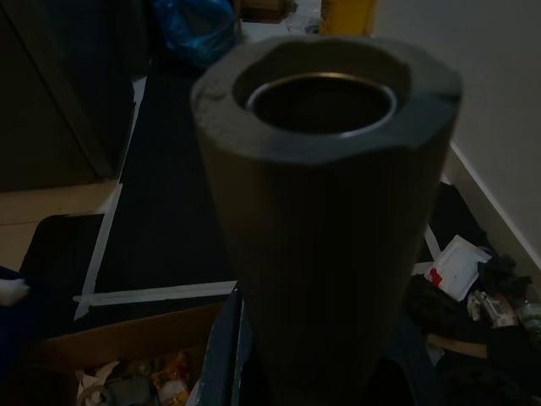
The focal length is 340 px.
Prompt: The spot at column 515, row 249 — depth?
Response: Approximately 0.875 m

Prompt: Which is closer to where the photo was taken from, the spot at column 88, row 269 or the spot at column 79, row 386?
Response: The spot at column 79, row 386

Prompt: How much distance separates the camera from the spot at column 83, row 274?
Response: Approximately 0.891 m

